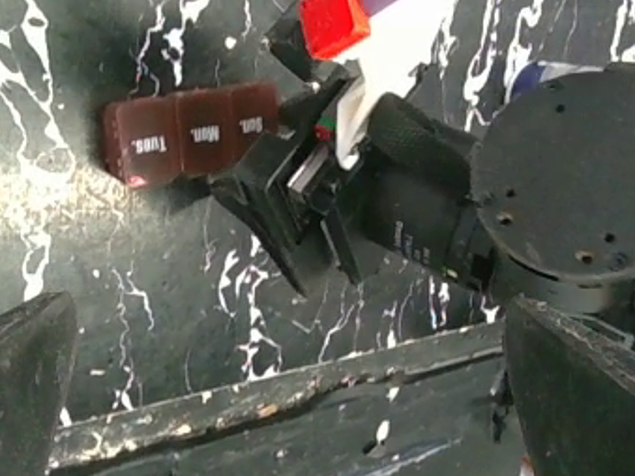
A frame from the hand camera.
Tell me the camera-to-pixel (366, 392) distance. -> 20.3 inches
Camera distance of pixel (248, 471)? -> 18.4 inches
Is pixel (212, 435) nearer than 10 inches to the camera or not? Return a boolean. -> False
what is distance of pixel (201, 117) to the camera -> 13.5 inches
